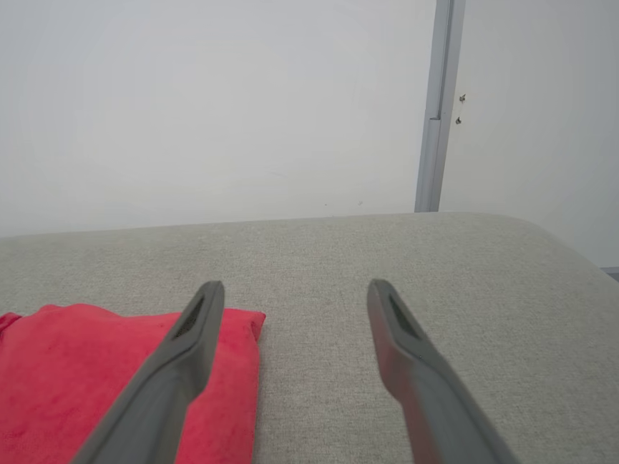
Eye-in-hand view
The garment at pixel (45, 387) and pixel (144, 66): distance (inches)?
Roughly 20.2 in in a straight line.

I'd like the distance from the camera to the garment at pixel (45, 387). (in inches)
It's about 7.5 in away.

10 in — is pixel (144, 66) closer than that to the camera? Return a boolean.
False

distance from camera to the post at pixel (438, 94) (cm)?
I'd say 61.2 cm.

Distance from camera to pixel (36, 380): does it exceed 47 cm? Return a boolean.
False

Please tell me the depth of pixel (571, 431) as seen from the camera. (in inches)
About 8.3 in.

